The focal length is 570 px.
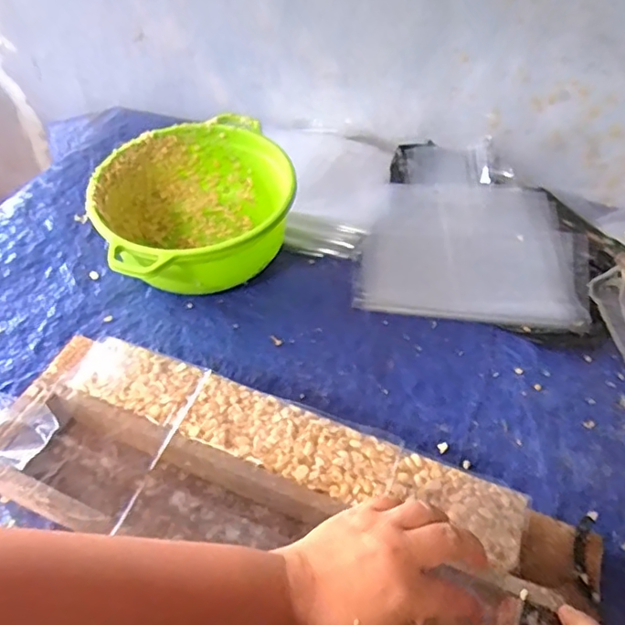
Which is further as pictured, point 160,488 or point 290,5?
point 290,5

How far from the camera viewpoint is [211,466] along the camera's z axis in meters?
0.43

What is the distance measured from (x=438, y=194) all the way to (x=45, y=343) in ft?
1.57

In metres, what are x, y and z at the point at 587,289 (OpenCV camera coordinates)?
(0.299, -0.025, 0.619)

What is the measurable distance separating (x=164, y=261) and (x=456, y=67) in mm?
440

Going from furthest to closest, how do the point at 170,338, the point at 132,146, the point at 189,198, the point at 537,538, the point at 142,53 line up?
the point at 142,53 → the point at 189,198 → the point at 132,146 → the point at 170,338 → the point at 537,538

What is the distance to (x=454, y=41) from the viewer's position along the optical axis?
67.7 cm

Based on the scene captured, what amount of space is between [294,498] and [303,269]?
0.29 meters

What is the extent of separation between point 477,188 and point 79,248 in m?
0.49

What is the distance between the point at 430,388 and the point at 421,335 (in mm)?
64

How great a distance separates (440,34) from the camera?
68.0cm

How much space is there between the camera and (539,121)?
27.98 inches

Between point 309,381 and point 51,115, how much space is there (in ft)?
2.71

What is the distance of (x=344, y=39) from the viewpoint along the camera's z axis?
0.72 metres

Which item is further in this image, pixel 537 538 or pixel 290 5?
pixel 290 5

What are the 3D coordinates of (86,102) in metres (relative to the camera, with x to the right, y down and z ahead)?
(-0.392, -0.363, 0.987)

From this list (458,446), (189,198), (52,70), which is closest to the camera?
(458,446)

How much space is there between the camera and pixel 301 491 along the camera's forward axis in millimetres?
418

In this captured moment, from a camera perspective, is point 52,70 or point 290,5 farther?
point 52,70

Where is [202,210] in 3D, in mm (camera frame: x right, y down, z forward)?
(-133, -124, 690)

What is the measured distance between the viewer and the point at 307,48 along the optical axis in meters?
0.73

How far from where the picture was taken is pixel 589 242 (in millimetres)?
665

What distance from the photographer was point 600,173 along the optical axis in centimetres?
73.1
